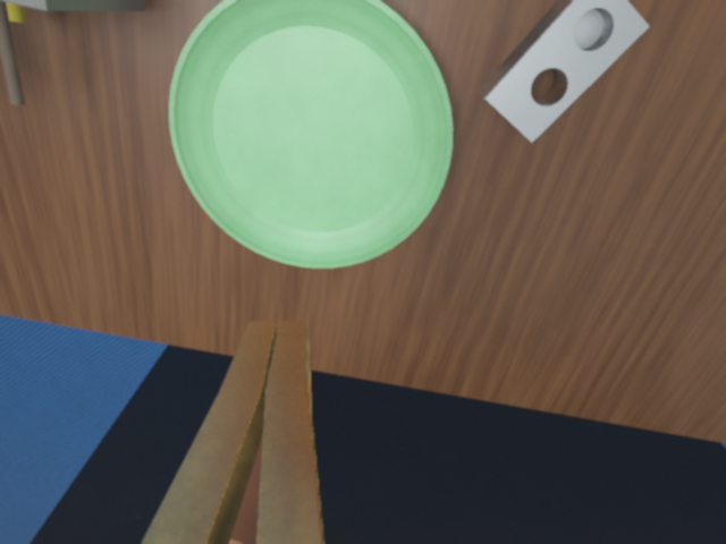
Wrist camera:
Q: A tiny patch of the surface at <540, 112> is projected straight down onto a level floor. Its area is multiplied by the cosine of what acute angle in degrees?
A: 1
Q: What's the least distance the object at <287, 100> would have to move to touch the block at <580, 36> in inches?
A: 0.7
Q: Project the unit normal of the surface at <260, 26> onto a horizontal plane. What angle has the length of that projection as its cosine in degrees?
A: 69
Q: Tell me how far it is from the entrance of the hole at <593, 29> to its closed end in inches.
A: 0.5
